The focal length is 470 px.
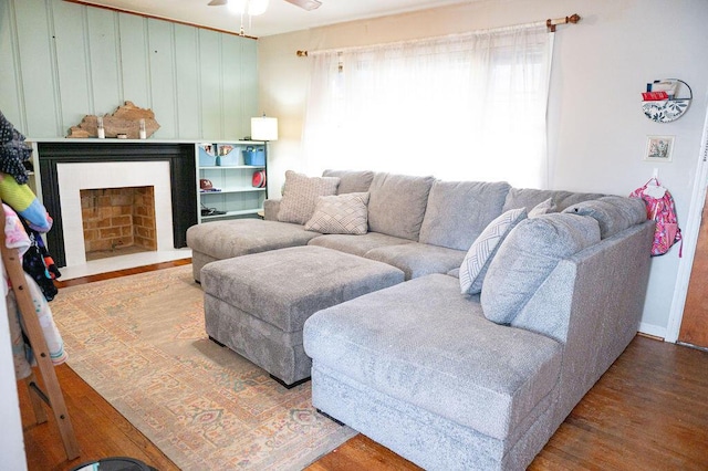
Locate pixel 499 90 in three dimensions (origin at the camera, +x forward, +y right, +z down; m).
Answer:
(3.62, 1.12, -1.12)

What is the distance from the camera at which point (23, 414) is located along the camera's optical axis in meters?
2.13

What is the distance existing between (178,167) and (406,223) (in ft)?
8.91

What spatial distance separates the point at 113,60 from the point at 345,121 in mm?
2308

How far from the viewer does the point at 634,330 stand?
9.78 feet

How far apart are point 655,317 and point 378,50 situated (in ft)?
10.3

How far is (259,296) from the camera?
2.39 m

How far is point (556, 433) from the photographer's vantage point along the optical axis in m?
2.04

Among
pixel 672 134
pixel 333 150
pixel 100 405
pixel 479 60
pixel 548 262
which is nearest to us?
pixel 548 262

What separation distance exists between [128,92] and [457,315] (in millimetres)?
4169

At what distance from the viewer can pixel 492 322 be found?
1926 millimetres

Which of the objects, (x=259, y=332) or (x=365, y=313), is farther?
(x=259, y=332)

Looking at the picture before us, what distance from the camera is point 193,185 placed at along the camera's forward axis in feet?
16.7

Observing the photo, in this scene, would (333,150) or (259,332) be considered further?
(333,150)

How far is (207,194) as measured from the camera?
5.36m

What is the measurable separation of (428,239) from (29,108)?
3.62 meters

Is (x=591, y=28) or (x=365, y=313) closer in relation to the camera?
(x=365, y=313)

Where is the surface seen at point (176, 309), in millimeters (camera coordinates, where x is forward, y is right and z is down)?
(3391, -1285, 532)

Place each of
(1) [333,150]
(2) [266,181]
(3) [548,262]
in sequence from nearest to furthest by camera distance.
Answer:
1. (3) [548,262]
2. (1) [333,150]
3. (2) [266,181]

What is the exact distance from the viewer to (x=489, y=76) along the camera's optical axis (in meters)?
3.63

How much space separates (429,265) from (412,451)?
4.49 ft

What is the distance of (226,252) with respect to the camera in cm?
349

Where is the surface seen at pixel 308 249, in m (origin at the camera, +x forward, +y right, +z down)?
(3.15, -0.31, 0.09)
